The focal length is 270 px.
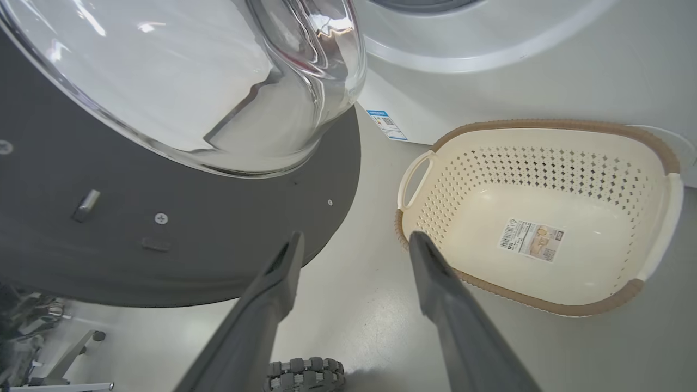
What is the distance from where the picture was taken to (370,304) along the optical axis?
0.525 meters

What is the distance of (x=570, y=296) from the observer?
1.150 ft

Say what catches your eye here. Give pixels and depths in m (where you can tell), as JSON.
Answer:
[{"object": "door", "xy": [164, 245]}, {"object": "ridged wheel", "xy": [305, 372]}, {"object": "basket", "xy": [544, 124], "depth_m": 0.338}]

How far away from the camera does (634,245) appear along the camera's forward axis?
306mm

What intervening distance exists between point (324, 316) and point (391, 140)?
464mm

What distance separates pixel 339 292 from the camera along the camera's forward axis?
585mm

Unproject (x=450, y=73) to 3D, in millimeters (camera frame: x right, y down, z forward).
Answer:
(148, -174, 377)

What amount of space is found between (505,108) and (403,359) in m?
0.423

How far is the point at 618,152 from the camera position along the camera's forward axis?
29.4 cm

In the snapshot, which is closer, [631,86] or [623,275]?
[631,86]

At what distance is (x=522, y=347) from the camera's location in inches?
14.33

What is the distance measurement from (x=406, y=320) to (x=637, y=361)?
0.983ft

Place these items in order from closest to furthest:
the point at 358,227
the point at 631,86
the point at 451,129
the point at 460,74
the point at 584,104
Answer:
the point at 631,86 < the point at 584,104 < the point at 460,74 < the point at 451,129 < the point at 358,227

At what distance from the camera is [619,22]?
0.674 feet

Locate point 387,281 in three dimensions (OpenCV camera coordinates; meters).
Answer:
(0.082, 0.173, 0.528)

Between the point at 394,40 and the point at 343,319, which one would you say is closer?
the point at 394,40

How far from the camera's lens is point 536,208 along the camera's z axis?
0.429 m

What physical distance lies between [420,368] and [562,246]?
287mm
